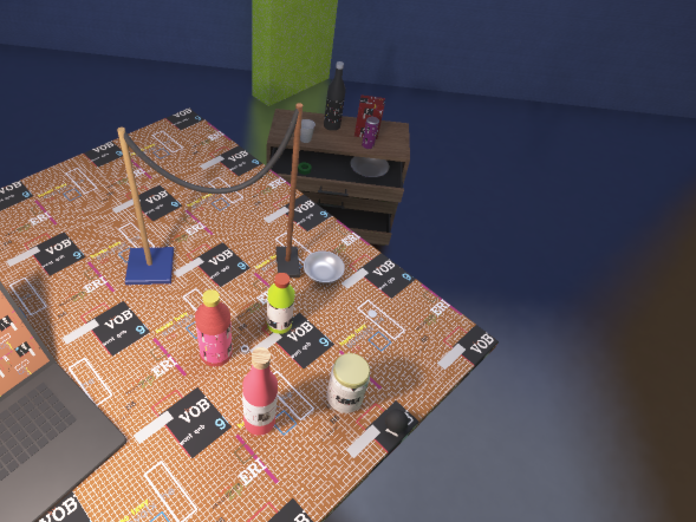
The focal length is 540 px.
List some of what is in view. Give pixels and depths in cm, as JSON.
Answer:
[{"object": "jar", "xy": [348, 383], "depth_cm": 97.0}, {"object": "ball", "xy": [396, 421], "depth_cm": 101.3}, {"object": "bowl", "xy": [324, 267], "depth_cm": 128.0}]

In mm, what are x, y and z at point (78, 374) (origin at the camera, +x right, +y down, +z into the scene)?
(-531, 226, 1016)

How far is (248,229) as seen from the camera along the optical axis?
1.334 m

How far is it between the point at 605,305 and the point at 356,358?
1.885 metres

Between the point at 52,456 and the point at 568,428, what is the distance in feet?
5.922

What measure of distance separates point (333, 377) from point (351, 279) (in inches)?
12.95

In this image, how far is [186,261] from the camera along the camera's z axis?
1.240 meters

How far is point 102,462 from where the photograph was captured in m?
0.909

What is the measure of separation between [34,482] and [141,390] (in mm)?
232

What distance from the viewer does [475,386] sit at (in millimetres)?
2167

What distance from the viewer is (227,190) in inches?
42.13

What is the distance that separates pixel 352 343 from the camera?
1.158 meters

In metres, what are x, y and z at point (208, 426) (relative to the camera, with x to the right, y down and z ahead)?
(-0.261, 0.309, 0.991)

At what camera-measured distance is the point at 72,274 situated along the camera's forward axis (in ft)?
3.836

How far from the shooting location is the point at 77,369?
1.024m
